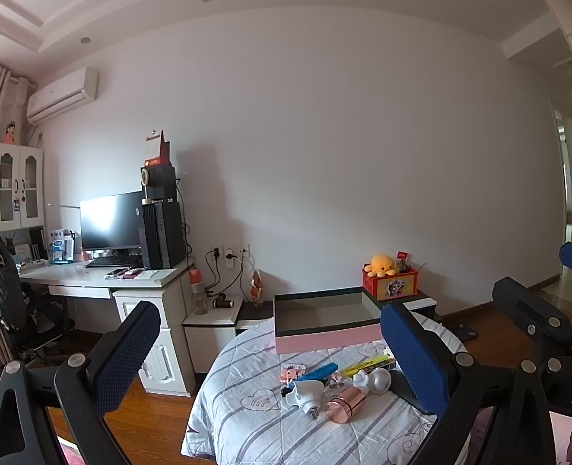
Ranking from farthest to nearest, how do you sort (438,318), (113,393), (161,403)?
(438,318) → (161,403) → (113,393)

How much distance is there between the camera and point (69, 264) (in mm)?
1530

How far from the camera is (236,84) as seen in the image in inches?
62.01

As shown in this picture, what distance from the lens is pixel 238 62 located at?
1.56m

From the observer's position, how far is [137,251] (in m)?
1.54

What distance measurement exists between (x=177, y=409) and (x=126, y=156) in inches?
65.40

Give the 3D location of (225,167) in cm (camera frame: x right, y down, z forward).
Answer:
(-37.9, -40.9, 162.0)

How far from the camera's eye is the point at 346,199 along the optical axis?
1668 mm

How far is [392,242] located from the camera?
5.593 feet

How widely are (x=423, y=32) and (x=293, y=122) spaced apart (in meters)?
1.53

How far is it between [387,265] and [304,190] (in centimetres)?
68.5

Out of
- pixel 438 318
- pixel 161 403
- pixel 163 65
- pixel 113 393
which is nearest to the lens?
pixel 113 393

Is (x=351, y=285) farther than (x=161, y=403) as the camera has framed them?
Yes

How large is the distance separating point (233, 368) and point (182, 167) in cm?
143.3

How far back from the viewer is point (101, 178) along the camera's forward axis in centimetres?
158.5

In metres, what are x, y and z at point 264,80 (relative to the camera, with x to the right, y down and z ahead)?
(-0.130, -1.024, 1.581)

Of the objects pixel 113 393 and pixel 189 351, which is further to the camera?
pixel 189 351

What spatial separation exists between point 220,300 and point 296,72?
1.58 m

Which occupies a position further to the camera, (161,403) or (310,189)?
(310,189)

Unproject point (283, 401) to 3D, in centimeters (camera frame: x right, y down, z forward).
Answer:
(0.0, 29.1, 39.3)

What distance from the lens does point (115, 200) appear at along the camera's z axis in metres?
1.47

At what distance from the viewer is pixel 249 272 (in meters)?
1.68

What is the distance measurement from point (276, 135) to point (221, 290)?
106.1cm
